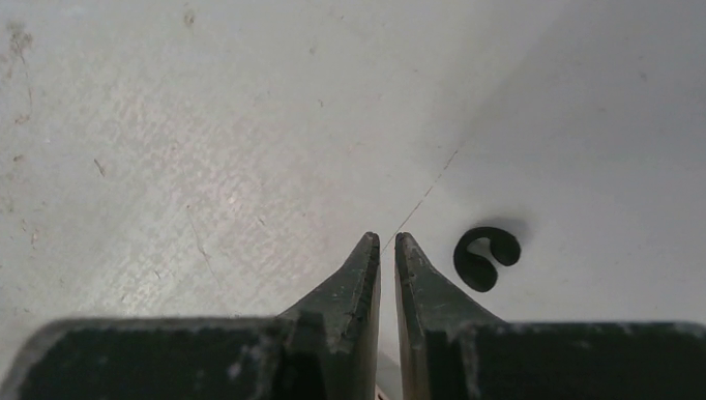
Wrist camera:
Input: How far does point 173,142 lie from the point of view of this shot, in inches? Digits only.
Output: 7.3
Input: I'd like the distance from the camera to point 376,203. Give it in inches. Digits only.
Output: 7.2
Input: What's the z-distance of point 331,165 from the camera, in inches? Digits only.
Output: 7.0
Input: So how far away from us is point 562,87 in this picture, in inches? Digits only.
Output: 6.0
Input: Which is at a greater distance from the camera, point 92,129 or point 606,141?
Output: point 92,129
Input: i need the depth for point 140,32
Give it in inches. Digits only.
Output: 6.7
